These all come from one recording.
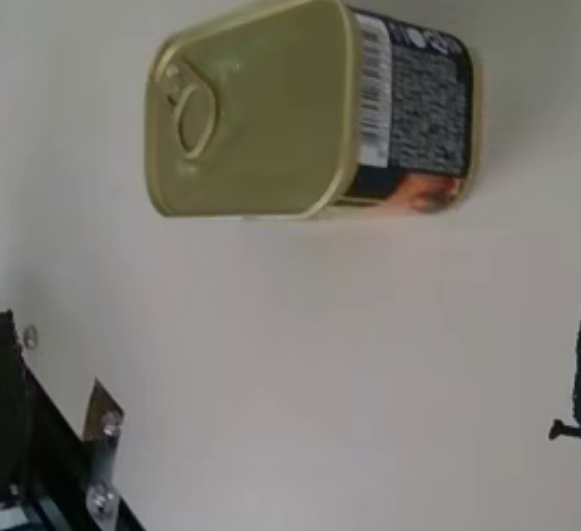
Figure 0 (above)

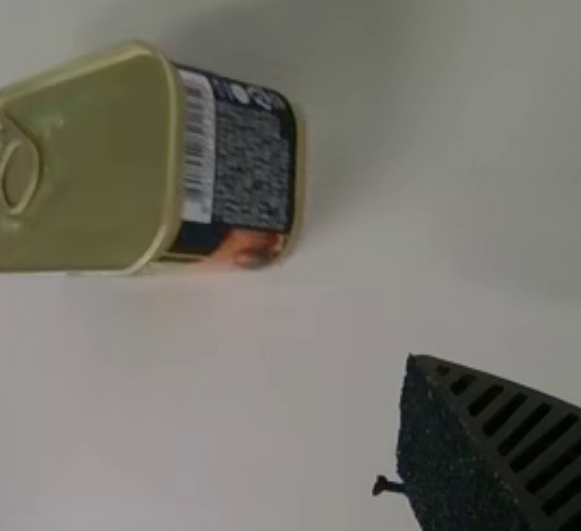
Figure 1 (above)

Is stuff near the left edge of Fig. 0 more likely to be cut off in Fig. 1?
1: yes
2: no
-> 1
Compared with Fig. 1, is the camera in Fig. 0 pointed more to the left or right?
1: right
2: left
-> 2
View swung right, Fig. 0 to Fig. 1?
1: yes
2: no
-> 1
